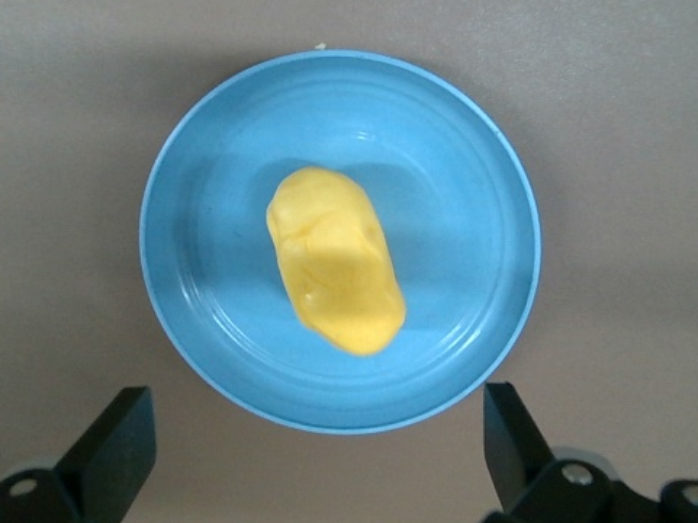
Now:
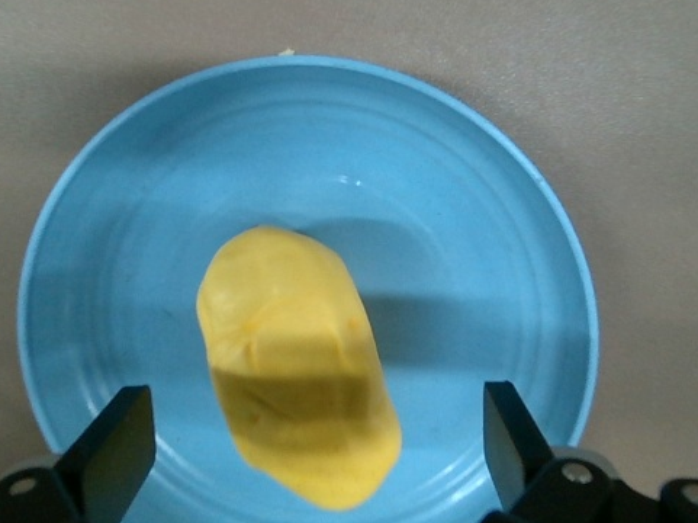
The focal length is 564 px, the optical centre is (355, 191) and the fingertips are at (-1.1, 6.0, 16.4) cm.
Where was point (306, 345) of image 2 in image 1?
[342, 242]
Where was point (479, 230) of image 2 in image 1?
[459, 169]
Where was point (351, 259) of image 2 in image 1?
[370, 190]
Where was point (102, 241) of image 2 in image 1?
[192, 184]
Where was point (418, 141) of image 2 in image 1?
[415, 107]
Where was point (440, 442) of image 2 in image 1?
[434, 324]
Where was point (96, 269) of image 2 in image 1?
[189, 203]
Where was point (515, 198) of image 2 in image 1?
[483, 145]
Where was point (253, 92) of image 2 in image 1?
[297, 75]
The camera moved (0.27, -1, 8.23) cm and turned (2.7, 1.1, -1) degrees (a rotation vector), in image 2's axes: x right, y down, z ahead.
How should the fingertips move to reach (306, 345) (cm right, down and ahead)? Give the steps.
In image 1: (342, 242)
Lens distortion: small
Corrected for the turn = (342, 242) rotated by (-2.7, -1.1, 1) degrees = (330, 269)
Parallax in y = 269 − 345 = -76 px
Pixels from centre = 269 − 191 = 78 px
Depth = (focal length × move down − pixels from centre × move ahead) / parallax = (564 × (-1) − 78 × 8.23) / (-76) = (-564 − 641.94) / (-76) = -1205.94 / (-76) = 15.9 cm
Right of the camera = (x − centre x) × depth / focal length = (306 − 355) × 15.9 / 564 = -1.4 cm
Down from the camera = (y − centre y) × depth / focal length = (345 − 191) × 15.9 / 564 = 4.3 cm
From the fingertips = (right, down, depth) − fingertips = (-1.4, 4.3, 15.9) − (-1.1, 6.0, 16.4) = (-0.3, -1.7, -0.5) cm
Would the fingertips close on that exact spot? maybe
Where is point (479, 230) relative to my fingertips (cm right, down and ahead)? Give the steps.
In image 1: (459, 169)
Lens distortion: small
Corrected for the turn = (459, 169) rotated by (-2.7, -1.1, 1) degrees = (448, 197)
Parallax in y = 197 − 230 = -33 px
Pixels from centre = 197 − 191 = 6 px
Depth = (focal length × move down − pixels from centre × move ahead) / parallax = (564 × (-1) − 6 × 8.23) / (-33) = (-564 − 49.38) / (-33) = -613.38 / (-33) = 18.6 cm
Right of the camera = (x − centre x) × depth / focal length = (479 − 355) × 18.6 / 564 = 4.1 cm
Down from the camera = (y − centre y) × depth / focal length = (230 − 191) × 18.6 / 564 = 1.3 cm
From the fingertips = (right, down, depth) − fingertips = (4.1, 1.3, 18.6) − (-1.1, 6.0, 16.4) = (5.2, -4.7, 2.2) cm
Would the fingertips close on that exact spot? no
